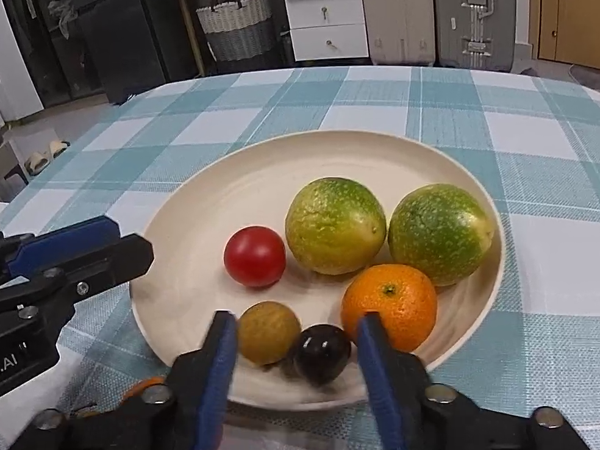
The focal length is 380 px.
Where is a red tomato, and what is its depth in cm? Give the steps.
Location: (253, 252)
Opposite edges: (224, 257), (285, 257)
Size in the image = 285 − 224 = 61 px
Real size ≈ 3.2 cm
Distance from the camera = focal length × real size / size in the image = 380 × 3.2 / 61 = 19.9 cm
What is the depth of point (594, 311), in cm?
15.3
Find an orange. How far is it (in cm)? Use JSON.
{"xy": [399, 293], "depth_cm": 14.6}
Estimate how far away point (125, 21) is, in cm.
170.7
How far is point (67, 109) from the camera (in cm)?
256.2
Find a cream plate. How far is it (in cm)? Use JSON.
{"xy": [250, 188], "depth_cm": 26.7}
